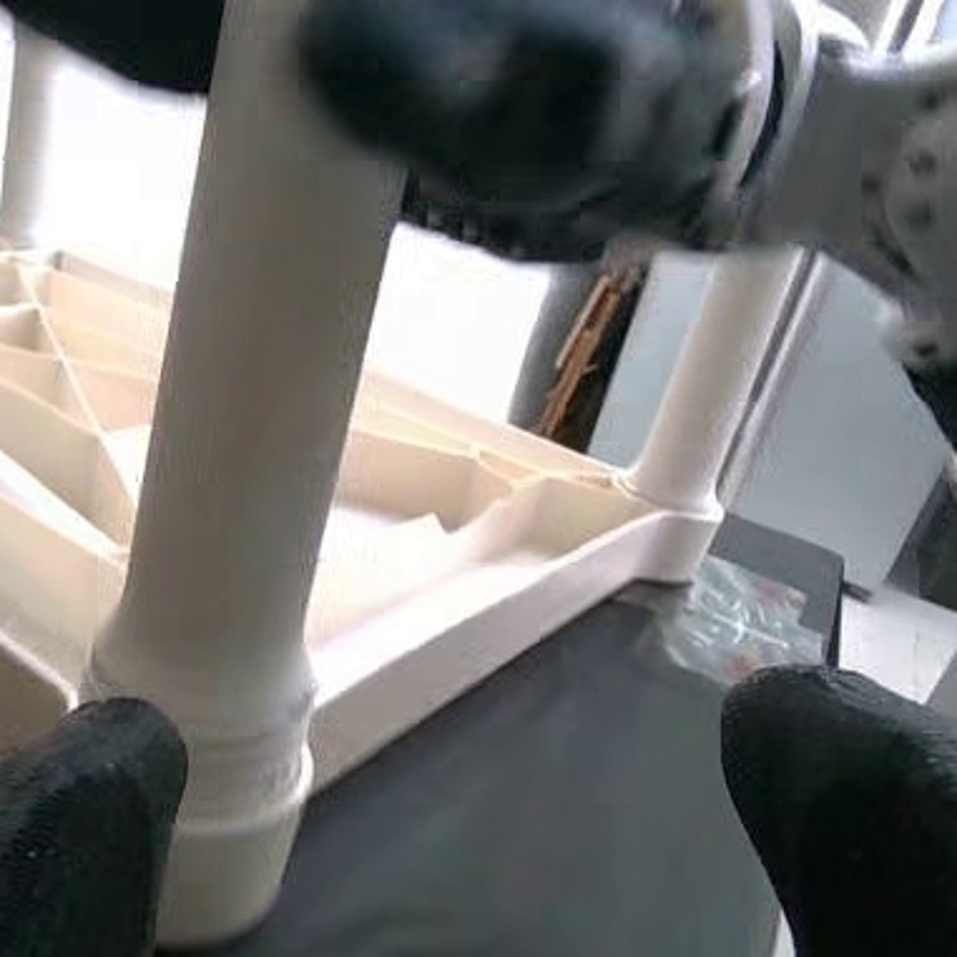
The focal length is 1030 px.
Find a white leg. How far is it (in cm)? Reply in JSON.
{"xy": [292, 212], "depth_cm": 16.0}
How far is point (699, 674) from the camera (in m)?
0.431
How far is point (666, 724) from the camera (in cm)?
38.4
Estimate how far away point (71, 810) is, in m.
0.077
